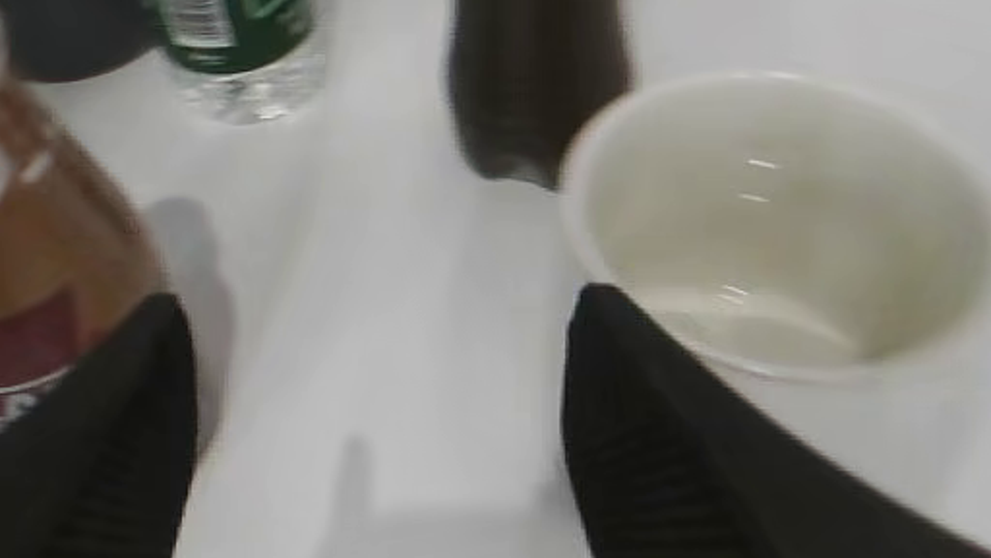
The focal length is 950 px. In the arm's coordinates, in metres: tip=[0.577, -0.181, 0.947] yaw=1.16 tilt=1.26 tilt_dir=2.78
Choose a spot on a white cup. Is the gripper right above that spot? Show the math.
White cup: at (775, 223)
Spot straight below the gripper: below the picture
Gap right in the picture: about 0.087 m
Gap up in the picture: about 0.085 m
Picture right, in the arm's axes = (cos(yaw), sin(yaw)) = (cos(1.16), sin(1.16)) = (0.399, 0.917)
Picture up, in the arm's axes = (-sin(yaw), cos(yaw)) = (-0.917, 0.399)
Move = gap right * picture right + gap up * picture up = 0.087 * (0.399, 0.917) + 0.085 * (-0.917, 0.399) = (-0.043, 0.114) m
Goal = tip + move = (0.577, -0.181) + (-0.043, 0.114) = (0.534, -0.067) m
Length of the move = sqrt((-0.043)^2 + 0.114^2) = 0.122 m
Lined up (within 0.02 m)? 0.122 >= 0.02, so no
